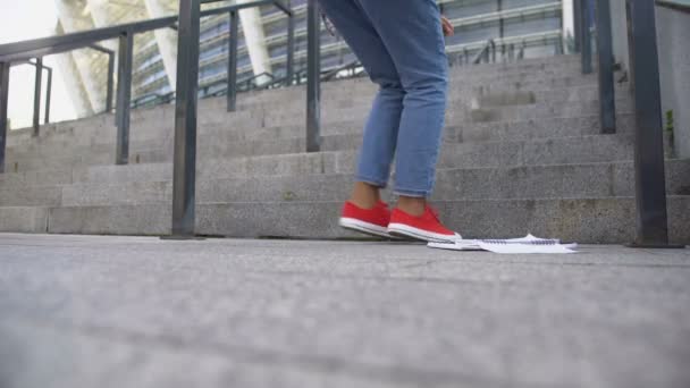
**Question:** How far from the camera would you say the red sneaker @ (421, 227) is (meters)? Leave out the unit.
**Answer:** 2.24

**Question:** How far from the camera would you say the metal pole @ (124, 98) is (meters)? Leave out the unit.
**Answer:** 4.19

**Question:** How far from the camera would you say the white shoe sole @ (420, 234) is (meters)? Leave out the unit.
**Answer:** 2.24

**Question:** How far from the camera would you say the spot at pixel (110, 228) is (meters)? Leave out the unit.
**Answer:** 3.10

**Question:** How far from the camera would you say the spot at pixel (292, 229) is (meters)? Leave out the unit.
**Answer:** 2.73

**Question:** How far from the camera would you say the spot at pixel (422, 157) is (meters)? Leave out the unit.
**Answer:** 2.23

